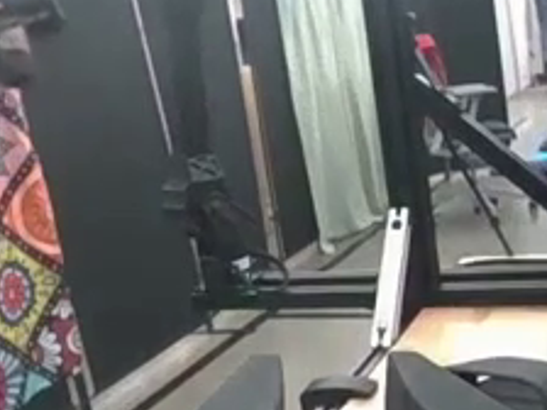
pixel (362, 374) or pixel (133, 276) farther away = Pixel (133, 276).
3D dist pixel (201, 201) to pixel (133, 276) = 2.43 m.
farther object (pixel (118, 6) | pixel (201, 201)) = Pixel (118, 6).
